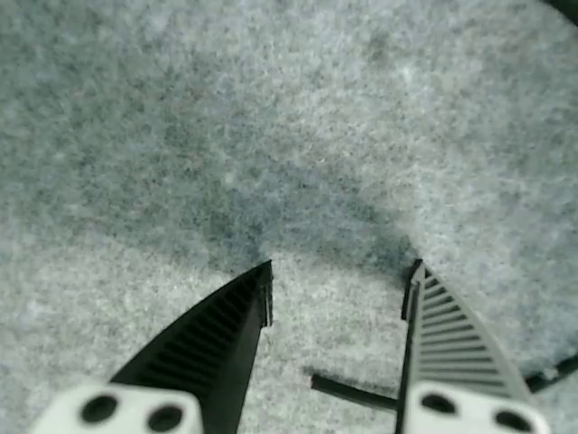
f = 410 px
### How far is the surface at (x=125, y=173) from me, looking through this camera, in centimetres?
11.4 cm.

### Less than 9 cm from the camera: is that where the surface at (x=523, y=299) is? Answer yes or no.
No.

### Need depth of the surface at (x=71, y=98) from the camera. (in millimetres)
108 mm.

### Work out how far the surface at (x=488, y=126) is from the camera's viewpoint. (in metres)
0.108 m.

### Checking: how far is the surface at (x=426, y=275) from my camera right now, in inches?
4.6 in.

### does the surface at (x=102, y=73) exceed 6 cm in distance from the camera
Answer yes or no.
Yes.

